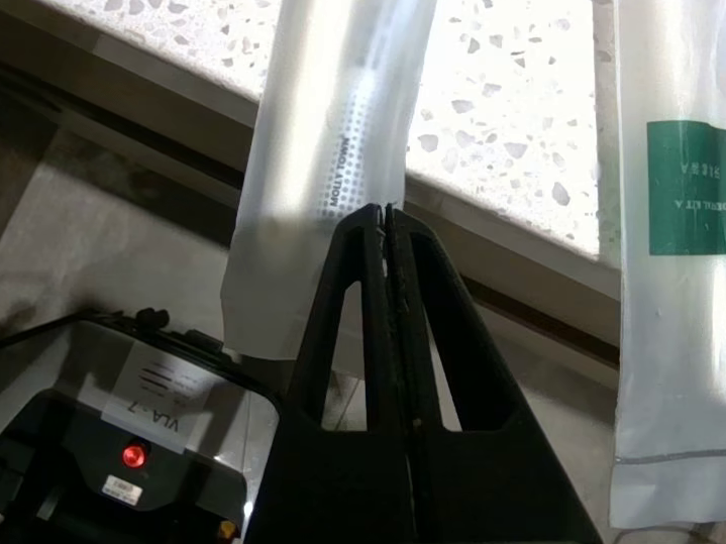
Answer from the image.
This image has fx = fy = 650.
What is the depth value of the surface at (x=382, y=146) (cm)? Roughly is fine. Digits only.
14

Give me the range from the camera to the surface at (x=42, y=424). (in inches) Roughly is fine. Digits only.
29

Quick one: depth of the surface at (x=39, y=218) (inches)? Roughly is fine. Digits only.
38

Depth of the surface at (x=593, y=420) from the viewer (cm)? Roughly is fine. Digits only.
104

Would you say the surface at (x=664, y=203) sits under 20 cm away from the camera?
yes

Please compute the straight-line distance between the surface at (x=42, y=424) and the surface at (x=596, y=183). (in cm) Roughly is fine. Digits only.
75

